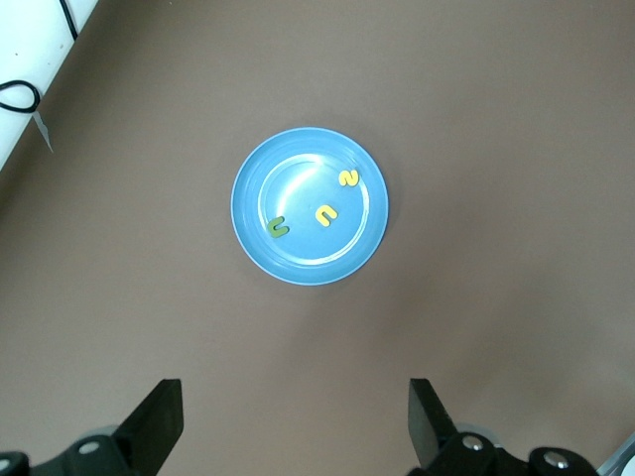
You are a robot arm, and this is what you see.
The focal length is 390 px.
What's the depth to pixel (567, 108) in cm? Digits only.

47.6

How far does the camera sit from pixel (326, 398) in cm? Digits only.

54.0

How far are pixel (139, 188) and pixel (567, 108) from each other in cm? Digits only.

55.8

is pixel (139, 188) closer than 20 cm to the camera

No.

Give the depth of pixel (225, 241) relative to the camera. Use cm. Digits only.

51.5

Guess how far pixel (526, 19) is from the lens. Use cm. Digits only.

46.4

Depth estimate for pixel (528, 372), please. Use cm. Digits only.

52.3

